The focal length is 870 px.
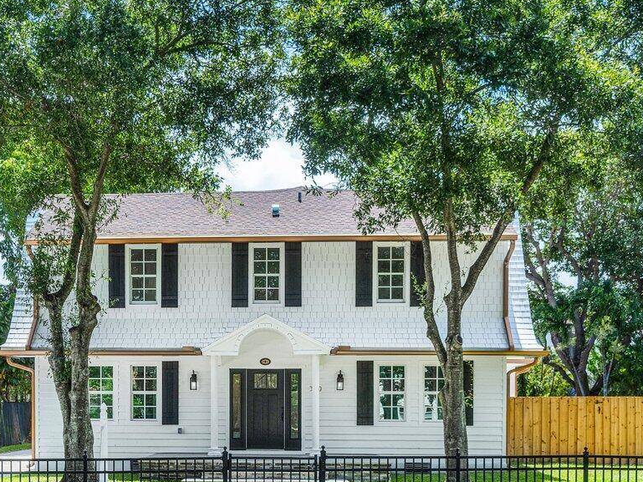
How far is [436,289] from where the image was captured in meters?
23.0

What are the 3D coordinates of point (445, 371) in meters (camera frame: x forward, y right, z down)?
(16.72, 2.37, 2.51)

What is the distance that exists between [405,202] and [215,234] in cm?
791

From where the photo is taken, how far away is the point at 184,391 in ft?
71.8

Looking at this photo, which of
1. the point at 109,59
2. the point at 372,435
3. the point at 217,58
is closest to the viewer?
the point at 109,59

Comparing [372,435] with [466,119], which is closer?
[466,119]

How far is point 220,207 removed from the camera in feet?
63.8

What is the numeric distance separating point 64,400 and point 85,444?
1.51 m

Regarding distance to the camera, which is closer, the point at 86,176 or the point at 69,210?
the point at 86,176

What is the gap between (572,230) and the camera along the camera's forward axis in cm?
3673

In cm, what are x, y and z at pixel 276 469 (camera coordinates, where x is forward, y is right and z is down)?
(1398, -73, 372)

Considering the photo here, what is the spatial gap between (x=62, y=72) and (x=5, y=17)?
4.73ft

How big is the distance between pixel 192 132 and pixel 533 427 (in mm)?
12408

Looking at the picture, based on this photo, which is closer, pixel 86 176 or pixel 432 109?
pixel 432 109

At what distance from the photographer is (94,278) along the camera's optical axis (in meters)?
22.3

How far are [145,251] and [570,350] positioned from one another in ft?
65.9

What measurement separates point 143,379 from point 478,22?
12329 millimetres

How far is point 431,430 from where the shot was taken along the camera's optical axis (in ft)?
71.1

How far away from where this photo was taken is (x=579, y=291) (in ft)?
109

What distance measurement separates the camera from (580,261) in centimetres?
3666

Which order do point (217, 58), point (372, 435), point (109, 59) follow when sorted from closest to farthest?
point (109, 59) → point (217, 58) → point (372, 435)

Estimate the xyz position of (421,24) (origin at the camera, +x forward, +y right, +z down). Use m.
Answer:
(14.91, 1.68, -3.64)

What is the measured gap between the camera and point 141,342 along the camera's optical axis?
2183 cm
